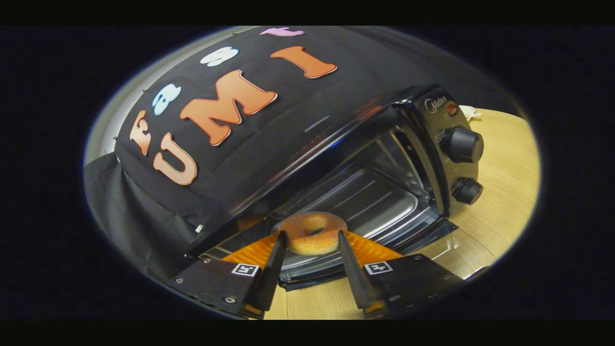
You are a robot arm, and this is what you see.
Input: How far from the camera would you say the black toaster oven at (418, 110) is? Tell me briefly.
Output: The distance between the lens and the black toaster oven at (418, 110) is 7.7 cm.
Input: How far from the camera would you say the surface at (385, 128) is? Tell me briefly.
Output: The distance between the lens and the surface at (385, 128) is 9.5 cm.
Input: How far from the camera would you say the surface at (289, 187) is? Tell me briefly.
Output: The distance between the lens and the surface at (289, 187) is 11.0 cm.
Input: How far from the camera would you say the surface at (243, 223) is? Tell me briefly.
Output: The distance between the lens and the surface at (243, 223) is 11.9 cm.
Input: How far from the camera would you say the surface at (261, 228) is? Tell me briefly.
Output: The distance between the lens and the surface at (261, 228) is 30.4 cm.
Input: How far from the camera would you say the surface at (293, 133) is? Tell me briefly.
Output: The distance between the lens and the surface at (293, 133) is 57.2 cm.
